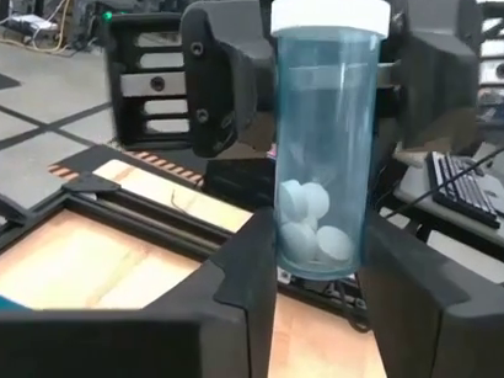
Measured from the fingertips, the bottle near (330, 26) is 5 centimeters away.
